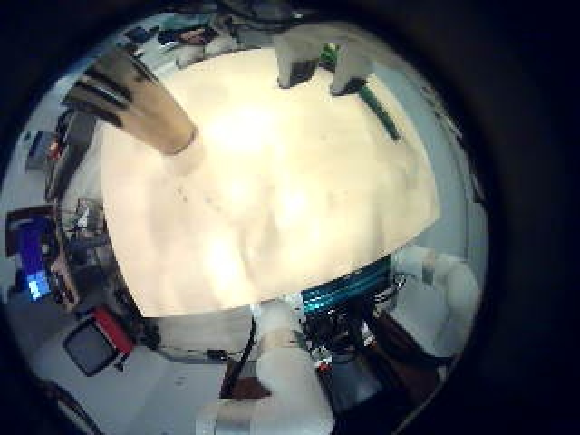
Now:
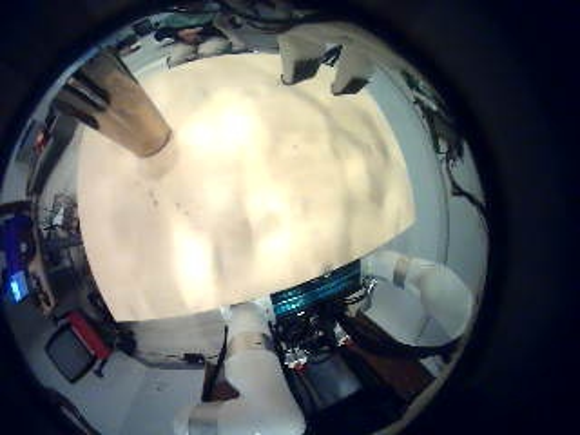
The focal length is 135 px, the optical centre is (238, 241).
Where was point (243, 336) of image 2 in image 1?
[275, 333]
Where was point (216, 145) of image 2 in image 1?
[242, 141]
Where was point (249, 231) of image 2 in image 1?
[280, 226]
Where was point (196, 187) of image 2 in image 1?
[225, 183]
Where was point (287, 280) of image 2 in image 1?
[319, 276]
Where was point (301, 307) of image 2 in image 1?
[330, 305]
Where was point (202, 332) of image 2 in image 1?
[226, 329]
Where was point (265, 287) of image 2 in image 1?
[298, 283]
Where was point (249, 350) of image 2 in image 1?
[281, 348]
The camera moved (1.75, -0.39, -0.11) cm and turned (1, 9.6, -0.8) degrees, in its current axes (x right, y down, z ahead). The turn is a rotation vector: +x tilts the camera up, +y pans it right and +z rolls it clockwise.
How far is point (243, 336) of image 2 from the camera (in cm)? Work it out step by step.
Match in image 1: (275, 333)
Lens distortion: too large to triangulate
Estimated depth ≈ 22.7 cm
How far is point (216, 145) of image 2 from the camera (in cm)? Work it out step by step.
Match in image 1: (242, 141)
Lens distortion: too large to triangulate
Estimated depth ≈ 25.1 cm
